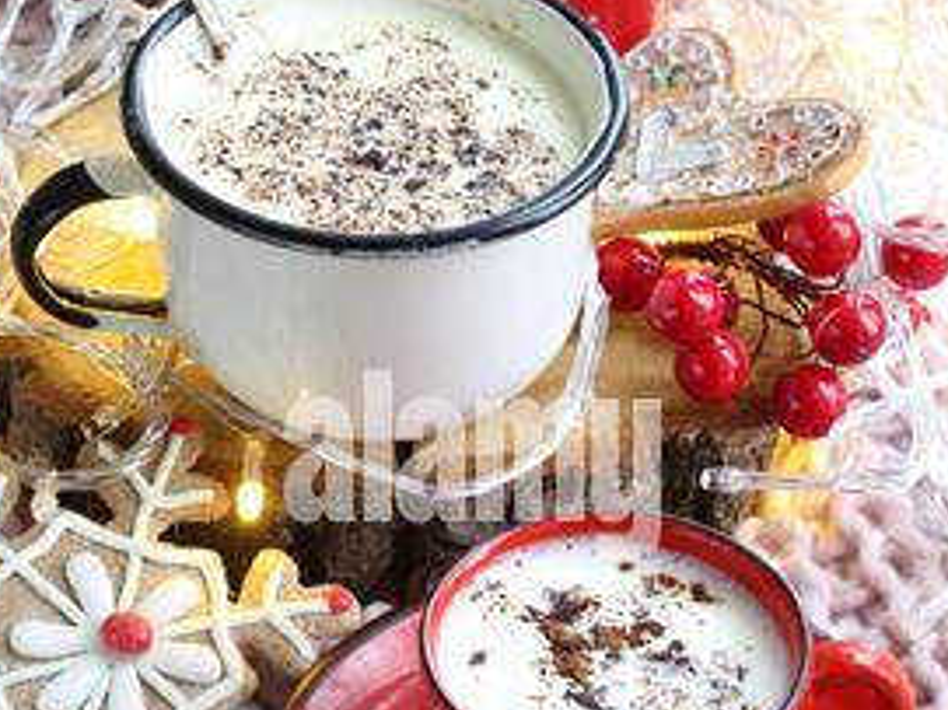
Tell me the distance from the viewpoint to the hot chocolate drink at column 379, row 117.
Options: 28.3 inches | 51.1 inches
28.3 inches
Estimate the distance that separates the sprig of berries at column 795, row 288 and the hot chocolate drink at column 379, row 117.
Options: 3.5 inches | 2.3 inches
3.5 inches
Depth to the sprig of berries at column 795, row 288, please.
Options: 68.5 inches | 29.7 inches | 45.1 inches
29.7 inches
Which object, the spot at pixel column 760, row 40 or the spot at pixel column 470, row 508, has more distance to the camera?
Options: the spot at pixel column 470, row 508 | the spot at pixel column 760, row 40
the spot at pixel column 760, row 40
